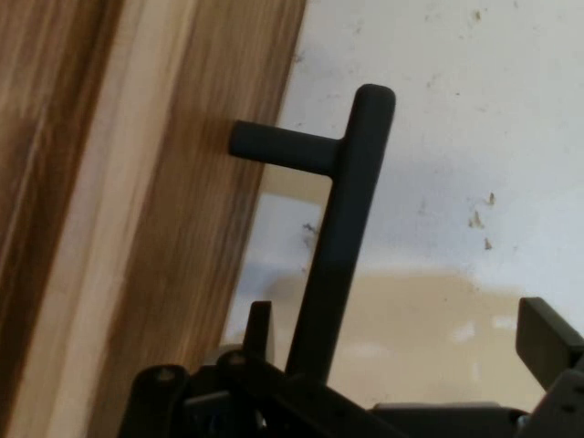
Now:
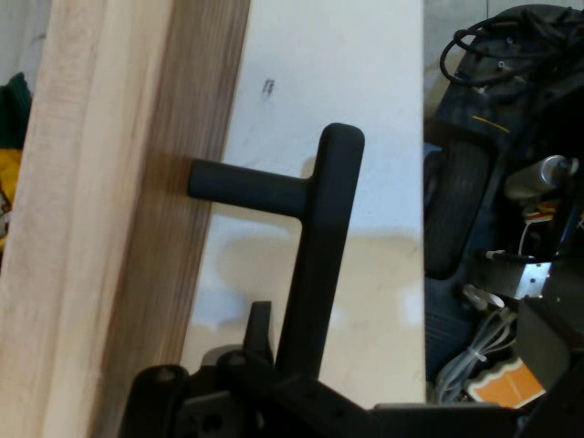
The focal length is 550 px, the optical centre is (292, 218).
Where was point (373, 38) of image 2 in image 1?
out of view
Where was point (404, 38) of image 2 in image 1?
out of view
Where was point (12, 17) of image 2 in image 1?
out of view
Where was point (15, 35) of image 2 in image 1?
out of view
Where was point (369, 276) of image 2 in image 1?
out of view
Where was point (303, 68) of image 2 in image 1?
out of view
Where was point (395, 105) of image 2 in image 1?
out of view
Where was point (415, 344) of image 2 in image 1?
out of view
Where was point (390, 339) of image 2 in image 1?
out of view
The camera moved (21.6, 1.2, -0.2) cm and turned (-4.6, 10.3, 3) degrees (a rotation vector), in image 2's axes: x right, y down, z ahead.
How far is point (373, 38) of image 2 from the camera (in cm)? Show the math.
Same point in image 1: out of view, so can't triangulate
Estimated depth ≈ 25.1 cm
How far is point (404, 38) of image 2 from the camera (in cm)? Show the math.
Same point in image 1: out of view, so can't triangulate
Estimated depth ≈ 25.0 cm
